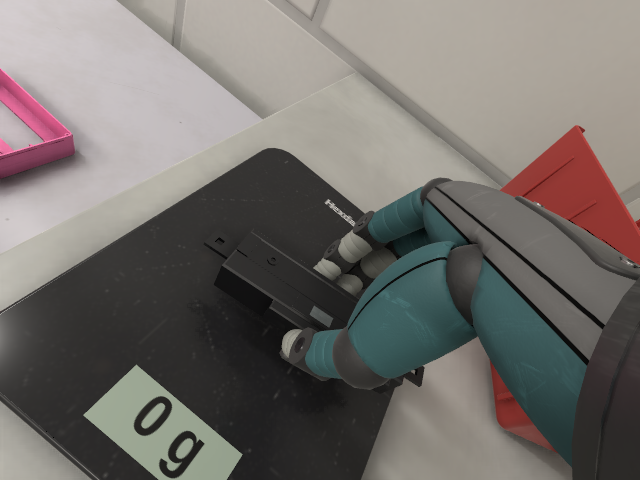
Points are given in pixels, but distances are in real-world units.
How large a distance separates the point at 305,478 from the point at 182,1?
66.3cm

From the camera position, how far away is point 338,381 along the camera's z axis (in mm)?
181

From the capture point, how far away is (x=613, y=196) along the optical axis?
0.228 m

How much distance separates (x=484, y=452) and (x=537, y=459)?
0.160ft

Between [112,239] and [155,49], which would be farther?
[155,49]

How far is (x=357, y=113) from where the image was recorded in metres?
0.396

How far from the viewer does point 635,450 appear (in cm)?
3.5

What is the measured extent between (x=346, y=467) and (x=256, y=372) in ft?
0.202

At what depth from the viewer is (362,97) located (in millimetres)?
426

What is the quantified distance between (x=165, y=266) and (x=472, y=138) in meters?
0.419

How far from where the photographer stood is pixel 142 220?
20.3cm

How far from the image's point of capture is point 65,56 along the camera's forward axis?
443 mm

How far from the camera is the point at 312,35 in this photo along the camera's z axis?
1.545 feet

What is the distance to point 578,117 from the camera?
38.0 cm

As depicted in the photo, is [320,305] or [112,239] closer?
[320,305]

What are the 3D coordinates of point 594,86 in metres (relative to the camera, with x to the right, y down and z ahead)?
(0.295, -0.165, 0.359)

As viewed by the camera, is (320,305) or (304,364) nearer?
(304,364)

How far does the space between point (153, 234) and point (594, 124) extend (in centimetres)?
46.3

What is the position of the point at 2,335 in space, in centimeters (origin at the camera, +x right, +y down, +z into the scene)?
(-12.5, 3.8, 13.1)

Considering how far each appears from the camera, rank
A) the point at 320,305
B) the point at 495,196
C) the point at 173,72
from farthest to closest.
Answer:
the point at 173,72
the point at 320,305
the point at 495,196

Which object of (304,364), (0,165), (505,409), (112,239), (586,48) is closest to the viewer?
(304,364)

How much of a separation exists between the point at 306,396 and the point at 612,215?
0.229m

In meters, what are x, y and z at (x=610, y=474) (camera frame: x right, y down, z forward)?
(0.032, 0.026, 0.037)
